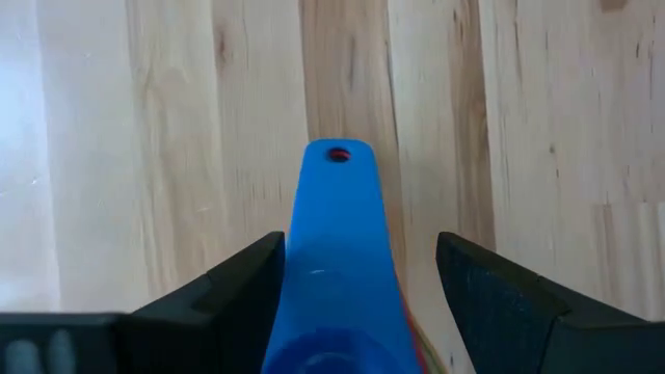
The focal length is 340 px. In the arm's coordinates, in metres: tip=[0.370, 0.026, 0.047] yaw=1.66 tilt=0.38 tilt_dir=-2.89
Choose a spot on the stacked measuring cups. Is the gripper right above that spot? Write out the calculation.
Stacked measuring cups: at (343, 271)
Spot straight below the gripper: (365, 248)
Error right in the image ≈ -0.007 m
Error up in the image ≈ -0.005 m
Image right, in the arm's axes = (cos(yaw), sin(yaw)) = (cos(1.66), sin(1.66)) = (-0.089, 0.996)
Image up, in the arm's axes = (-sin(yaw), cos(yaw)) = (-0.996, -0.089)
Move = error right · image right + error up · image up = -0.007 · (-0.089, 0.996) + (-0.005) · (-0.996, -0.089) = (0.006, -0.007) m
New position = tip + move = (0.370, 0.026) + (0.006, -0.007) = (0.376, 0.019) m
Distance to move = √(0.006² + (-0.007)²) = 0.009 m
Lined up (within 0.02 m)? 0.009 < 0.02, so yes
